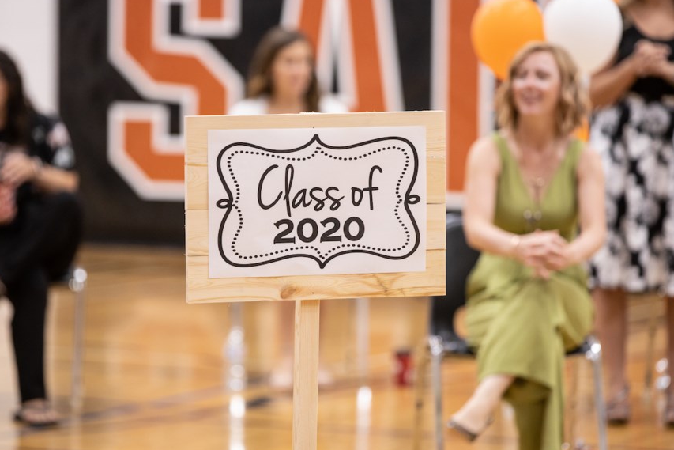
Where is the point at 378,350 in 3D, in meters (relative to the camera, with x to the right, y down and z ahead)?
(0.20, 0.61, 11.87)

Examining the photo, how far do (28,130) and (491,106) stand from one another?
6633 millimetres

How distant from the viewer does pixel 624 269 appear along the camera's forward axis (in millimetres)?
9017

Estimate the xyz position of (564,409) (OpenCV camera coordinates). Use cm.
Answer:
(68, 55, 733)

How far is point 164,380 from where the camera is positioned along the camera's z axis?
10.5 meters

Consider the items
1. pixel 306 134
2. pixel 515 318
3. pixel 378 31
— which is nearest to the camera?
pixel 306 134

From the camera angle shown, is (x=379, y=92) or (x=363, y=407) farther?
(x=379, y=92)

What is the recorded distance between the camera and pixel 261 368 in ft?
36.4

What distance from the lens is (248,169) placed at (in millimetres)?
4496

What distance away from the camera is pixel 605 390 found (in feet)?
32.4

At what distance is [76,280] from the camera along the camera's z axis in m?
9.51

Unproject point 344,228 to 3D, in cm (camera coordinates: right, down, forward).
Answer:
(1, 1, 458)

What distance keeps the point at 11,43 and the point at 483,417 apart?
1322 cm

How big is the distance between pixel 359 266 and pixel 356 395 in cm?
542

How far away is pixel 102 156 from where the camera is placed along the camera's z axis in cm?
1875

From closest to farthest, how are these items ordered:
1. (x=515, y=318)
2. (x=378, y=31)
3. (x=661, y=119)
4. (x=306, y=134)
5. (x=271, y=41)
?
(x=306, y=134)
(x=515, y=318)
(x=661, y=119)
(x=271, y=41)
(x=378, y=31)

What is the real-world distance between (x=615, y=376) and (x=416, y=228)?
4547 mm

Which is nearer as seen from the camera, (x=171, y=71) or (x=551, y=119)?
(x=551, y=119)

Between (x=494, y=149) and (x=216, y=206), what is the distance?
3.11m

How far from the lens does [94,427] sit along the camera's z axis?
885 centimetres

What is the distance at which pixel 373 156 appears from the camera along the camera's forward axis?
15.1 feet

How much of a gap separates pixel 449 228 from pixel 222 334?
4748 mm

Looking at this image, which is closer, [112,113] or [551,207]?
[551,207]
